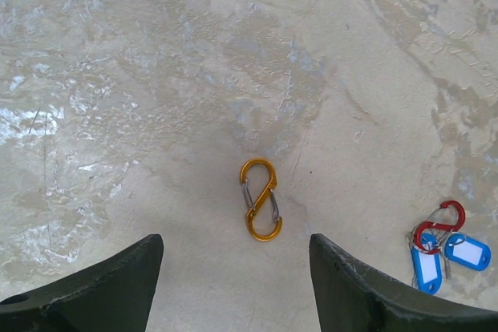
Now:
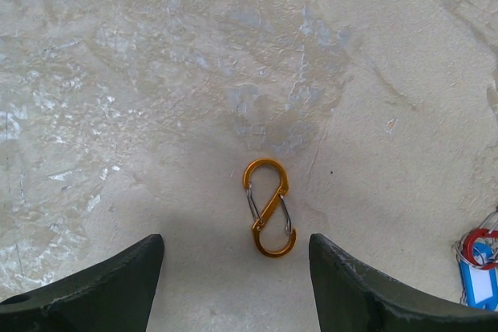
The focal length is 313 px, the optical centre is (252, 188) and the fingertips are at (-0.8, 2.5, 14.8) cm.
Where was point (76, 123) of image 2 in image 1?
[104, 123]
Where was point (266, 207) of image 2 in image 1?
[258, 198]
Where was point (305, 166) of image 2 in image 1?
[289, 166]
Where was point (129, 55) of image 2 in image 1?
[151, 70]
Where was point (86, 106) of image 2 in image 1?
[113, 110]
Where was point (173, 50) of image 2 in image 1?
[187, 68]
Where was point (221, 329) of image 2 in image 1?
[218, 301]
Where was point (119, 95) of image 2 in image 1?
[141, 102]
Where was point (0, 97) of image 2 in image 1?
[42, 99]
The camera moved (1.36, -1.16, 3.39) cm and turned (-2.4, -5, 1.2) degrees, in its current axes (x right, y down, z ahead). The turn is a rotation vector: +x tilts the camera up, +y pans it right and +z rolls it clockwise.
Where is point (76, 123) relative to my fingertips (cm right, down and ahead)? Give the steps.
Match in image 1: (104, 123)
Lens distortion: small
Without the rotation = (104, 123) rotated by (2.4, 5, -1.2) degrees = (134, 115)
Disparity in x = 134 - 76 = 58 px
Pixels from centre = 134 - 252 = -118 px
Depth = (focal length * move right - pixels from centre * move ahead) / disparity = (313 * 1.36 - (-118) * 3.39) / 58 = (425.68 - (-400.02)) / 58 = 825.7 / 58 = 14.2 cm
Right of the camera = (x - centre x) * depth / focal length = (76 - 252) * 14.2 / 313 = -8.0 cm
Down from the camera = (y - centre y) * depth / focal length = (123 - 188) * 14.2 / 313 = -2.9 cm
From the fingertips = (right, down, depth) - fingertips = (-8.0, -2.9, 14.2) - (-0.8, 2.5, 14.8) = (-7.2, -5.4, -0.6) cm
If I closed now, would that point be between the fingertips? no
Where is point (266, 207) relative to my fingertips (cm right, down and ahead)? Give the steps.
Match in image 1: (258, 198)
Lens distortion: small
Without the rotation = (258, 198) rotated by (2.4, 5, -1.2) degrees = (286, 184)
Disparity in y = 184 - 207 = -23 px
Pixels from centre = 184 - 188 = -4 px
Depth = (focal length * move down - pixels from centre * move ahead) / disparity = (313 * (-1.16) - (-4) * 3.39) / (-23) = (-363.08 - (-13.56)) / (-23) = -349.52 / (-23) = 15.2 cm
Right of the camera = (x - centre x) * depth / focal length = (266 - 252) * 15.2 / 313 = 0.7 cm
Down from the camera = (y - centre y) * depth / focal length = (207 - 188) * 15.2 / 313 = 0.9 cm
From the fingertips = (right, down, depth) - fingertips = (0.7, 0.9, 15.2) - (-0.8, 2.5, 14.8) = (1.5, -1.6, 0.4) cm
If I closed now, would that point be between the fingertips? maybe
